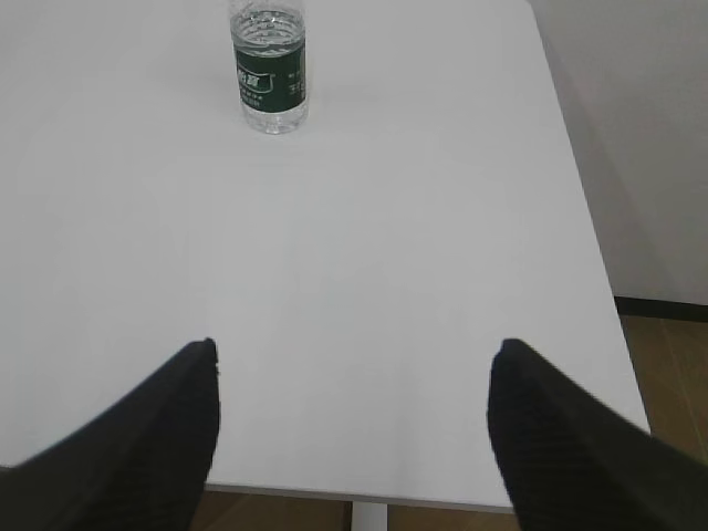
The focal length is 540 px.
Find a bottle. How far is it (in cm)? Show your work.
Location: (268, 69)
Edge pixels: (236, 68), (305, 65)
Span in pixels = sqrt((305 - 236)**2 + (68 - 65)**2) = 69 px
Physical span ~ 5.6 cm
Depth = focal length * physical span / span in pixels = 540 * 5.6 / 69 = 43.8 cm
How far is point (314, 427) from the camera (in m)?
0.333
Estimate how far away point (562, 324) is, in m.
0.391
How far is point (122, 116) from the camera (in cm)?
48.4
